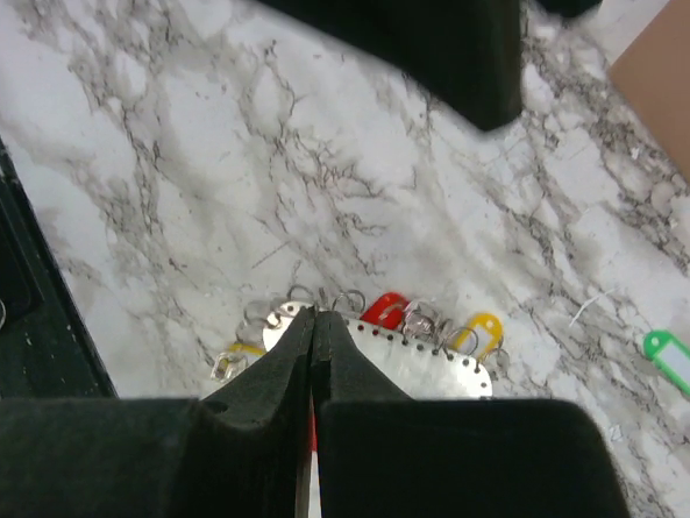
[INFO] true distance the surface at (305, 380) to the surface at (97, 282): 28.6 cm
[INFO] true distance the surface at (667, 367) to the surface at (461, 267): 14.6 cm
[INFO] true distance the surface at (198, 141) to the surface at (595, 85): 29.5 cm
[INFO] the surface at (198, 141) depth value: 33.9 cm
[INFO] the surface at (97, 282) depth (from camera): 32.2 cm
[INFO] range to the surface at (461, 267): 31.5 cm
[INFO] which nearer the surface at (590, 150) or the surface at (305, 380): the surface at (305, 380)
